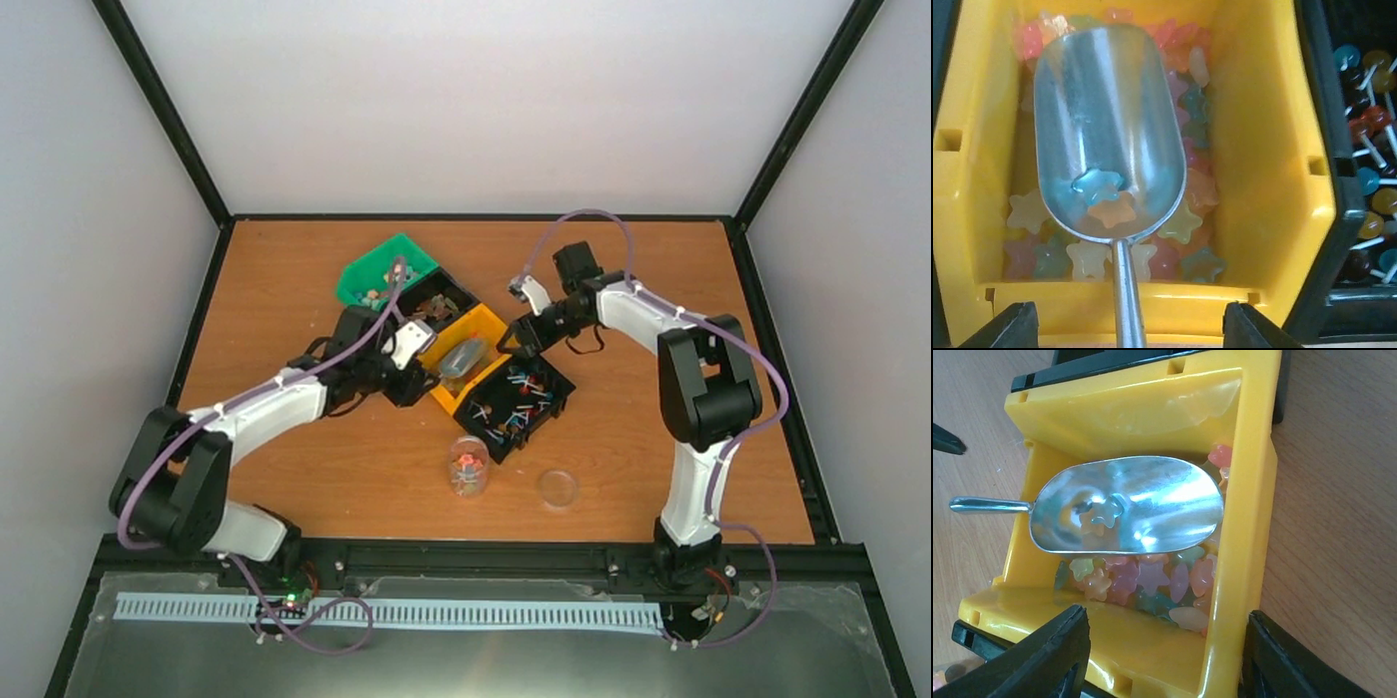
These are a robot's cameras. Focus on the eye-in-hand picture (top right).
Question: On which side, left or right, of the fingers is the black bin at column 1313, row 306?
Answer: right

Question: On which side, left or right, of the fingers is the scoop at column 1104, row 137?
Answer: left

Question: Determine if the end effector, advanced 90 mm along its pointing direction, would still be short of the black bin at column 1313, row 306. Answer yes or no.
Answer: no

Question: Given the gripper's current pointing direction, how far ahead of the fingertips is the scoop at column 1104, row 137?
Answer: roughly 85 mm

